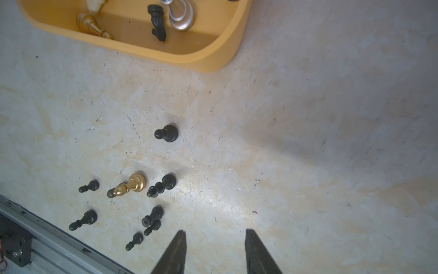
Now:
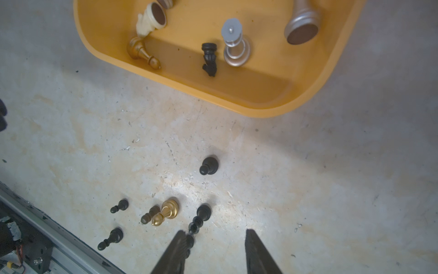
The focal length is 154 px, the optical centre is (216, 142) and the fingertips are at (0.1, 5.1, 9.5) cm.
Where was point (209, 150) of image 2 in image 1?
[168, 118]
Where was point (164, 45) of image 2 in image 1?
[116, 19]
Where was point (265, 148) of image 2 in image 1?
[219, 110]
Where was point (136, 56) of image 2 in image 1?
[87, 31]
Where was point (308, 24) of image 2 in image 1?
out of view
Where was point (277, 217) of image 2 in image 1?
[236, 176]
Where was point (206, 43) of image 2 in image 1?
[152, 4]
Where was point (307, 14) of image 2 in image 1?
out of view
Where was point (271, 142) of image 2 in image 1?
[224, 102]
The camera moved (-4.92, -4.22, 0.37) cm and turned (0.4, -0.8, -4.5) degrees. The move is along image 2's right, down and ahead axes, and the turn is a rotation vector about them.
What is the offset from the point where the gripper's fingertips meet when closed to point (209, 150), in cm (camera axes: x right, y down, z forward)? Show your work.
Same point in image 1: (168, 118)
Lens distortion: small
Corrected for the turn = (168, 118) rotated by (-0.4, 0.8, 4.5) degrees = (172, 116)
Parallax in x = 172 - 209 = -37 px
Pixels from centre = 172 - 216 = -44 px
Depth = (focal length · move right - pixels from centre · move ahead) / parallax = (154 · (-4.92) - (-44) · 0.37) / (-37) = (-757.68 - (-16.28)) / (-37) = -741.4 / (-37) = 20.0 cm
Right of the camera ≈ -1.0 cm
Down from the camera ≈ 0.9 cm
From the fingertips = (right, down, depth) - fingertips = (-1.0, 0.9, 20.0) - (0.1, 5.1, 9.5) = (-1.1, -4.2, 10.5) cm
If I closed now, would that point be between the fingertips? no
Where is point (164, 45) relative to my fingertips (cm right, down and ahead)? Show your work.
Same point in image 1: (116, 19)
Lens distortion: small
Corrected for the turn = (116, 19) rotated by (-0.4, 0.8, 4.5) degrees = (129, 15)
Parallax in x = 129 - 164 = -35 px
Pixels from centre = 129 - 216 = -87 px
Depth = (focal length · move right - pixels from centre · move ahead) / parallax = (154 · (-4.92) - (-87) · 0.37) / (-35) = (-757.68 - (-32.19)) / (-35) = -725.49 / (-35) = 20.7 cm
Right of the camera ≈ -7.0 cm
Down from the camera ≈ -12.3 cm
From the fingertips = (right, down, depth) - fingertips = (-7.0, -12.3, 20.7) - (0.1, 5.1, 9.5) = (-7.1, -17.4, 11.2) cm
If I closed now, would that point be between the fingertips? no
